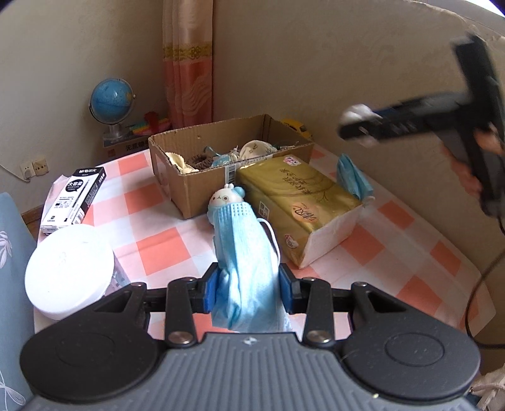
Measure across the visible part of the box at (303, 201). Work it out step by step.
Actual span ≈ 13.9 cm
Edges: (272, 158), (335, 246)
Span in pixels = √((335 - 272)² + (246 - 158)²) = 108 px
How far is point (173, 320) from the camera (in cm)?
6.8
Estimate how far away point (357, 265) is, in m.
0.258
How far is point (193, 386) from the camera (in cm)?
4.1
